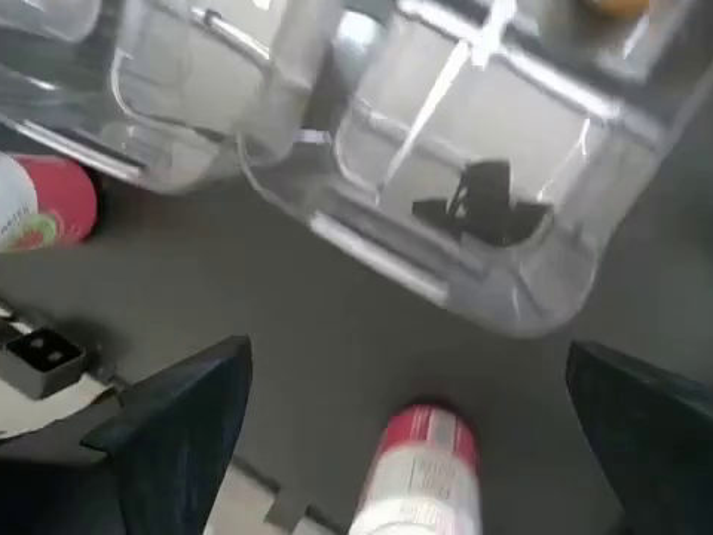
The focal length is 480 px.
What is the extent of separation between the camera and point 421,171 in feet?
1.005

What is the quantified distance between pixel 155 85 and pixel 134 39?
34 mm

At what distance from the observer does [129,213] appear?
0.359 meters

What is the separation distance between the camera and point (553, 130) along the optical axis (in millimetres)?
284

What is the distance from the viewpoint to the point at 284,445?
0.363 meters

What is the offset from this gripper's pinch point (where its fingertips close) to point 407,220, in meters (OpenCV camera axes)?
(0.020, -0.050, 0.205)

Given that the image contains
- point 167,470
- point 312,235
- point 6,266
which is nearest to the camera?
point 167,470

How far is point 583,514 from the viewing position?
0.319 meters

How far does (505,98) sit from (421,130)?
5.3 cm

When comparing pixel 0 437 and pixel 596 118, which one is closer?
pixel 596 118

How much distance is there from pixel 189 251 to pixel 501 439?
0.838 ft

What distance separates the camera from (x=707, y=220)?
27.1cm

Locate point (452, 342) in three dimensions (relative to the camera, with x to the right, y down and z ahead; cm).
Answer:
(6.4, 5.0, 32.0)

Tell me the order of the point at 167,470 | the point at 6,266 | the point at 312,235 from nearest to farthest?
1. the point at 167,470
2. the point at 312,235
3. the point at 6,266

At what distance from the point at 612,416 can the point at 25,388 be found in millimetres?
385

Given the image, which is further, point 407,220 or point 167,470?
point 407,220

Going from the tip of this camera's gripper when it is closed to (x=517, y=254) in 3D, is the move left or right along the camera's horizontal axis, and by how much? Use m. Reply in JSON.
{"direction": "right", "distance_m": 0.088}

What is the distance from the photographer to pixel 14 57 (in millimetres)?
302

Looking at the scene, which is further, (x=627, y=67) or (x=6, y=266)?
(x=6, y=266)

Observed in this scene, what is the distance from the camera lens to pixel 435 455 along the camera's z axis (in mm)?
267

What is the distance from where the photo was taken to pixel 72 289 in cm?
38.3

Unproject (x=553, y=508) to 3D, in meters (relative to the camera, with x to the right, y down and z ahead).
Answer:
(0.134, 0.165, 0.324)

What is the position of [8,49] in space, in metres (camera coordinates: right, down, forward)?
(-0.213, -0.133, 0.299)

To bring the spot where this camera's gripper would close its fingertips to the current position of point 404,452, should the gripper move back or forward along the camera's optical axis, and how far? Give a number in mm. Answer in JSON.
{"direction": "forward", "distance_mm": 163}

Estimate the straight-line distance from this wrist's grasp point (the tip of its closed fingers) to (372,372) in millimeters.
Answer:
234

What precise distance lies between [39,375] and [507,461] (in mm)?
331

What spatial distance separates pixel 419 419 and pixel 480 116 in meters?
0.193
